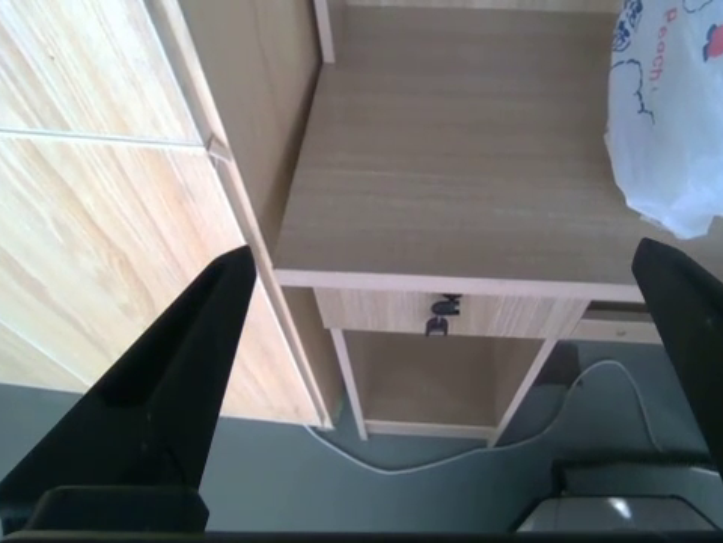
Q: Can you tell how far the spot at (x=464, y=141) is from the camera?
A: 56.1 cm or so.
Q: I want to know how far the spot at (x=402, y=481) is from the camera.
A: It's about 101.9 cm away.
Q: How far away from the viewer does the spot at (x=427, y=101) sit?
A: Looks like 60.3 cm.
Q: In terms of distance from the camera, does the spot at (x=327, y=231) exceed the spot at (x=704, y=489)?
A: nope
Q: I wonder if the spot at (x=392, y=305) is further away from the camera than the spot at (x=91, y=50).
A: yep
Q: What's the spatial distance between the spot at (x=402, y=481) and the spot at (x=704, y=489)?
A: That's roughly 61.4 cm.
Q: From the spot at (x=91, y=50), how far is the spot at (x=392, y=305)?
A: Close to 33.1 cm.
